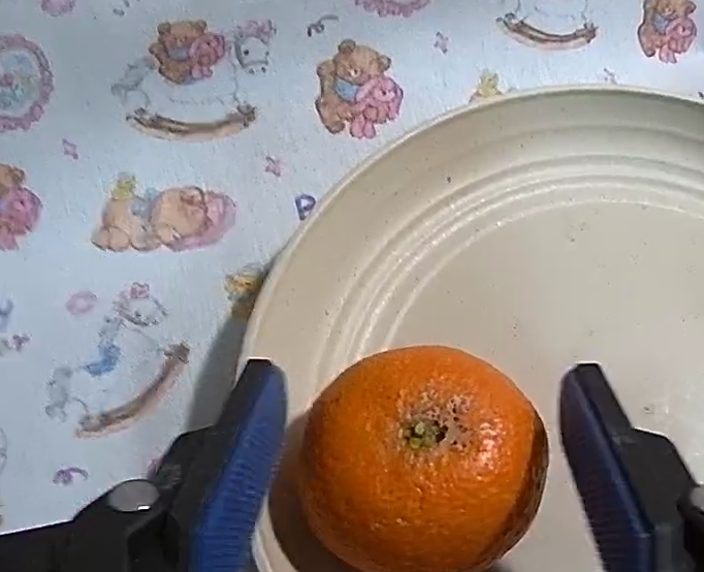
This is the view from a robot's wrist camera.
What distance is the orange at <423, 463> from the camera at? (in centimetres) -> Its depth is about 10.8 centimetres.
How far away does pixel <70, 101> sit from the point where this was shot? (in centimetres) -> The depth is 18.0 centimetres.
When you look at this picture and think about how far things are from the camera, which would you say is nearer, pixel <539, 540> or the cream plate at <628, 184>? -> Pixel <539, 540>, I think.
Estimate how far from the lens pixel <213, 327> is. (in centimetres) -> 17.7 centimetres, roughly.
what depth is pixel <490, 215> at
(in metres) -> The depth is 0.178 metres.
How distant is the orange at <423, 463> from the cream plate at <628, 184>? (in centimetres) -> approx 12.0 centimetres
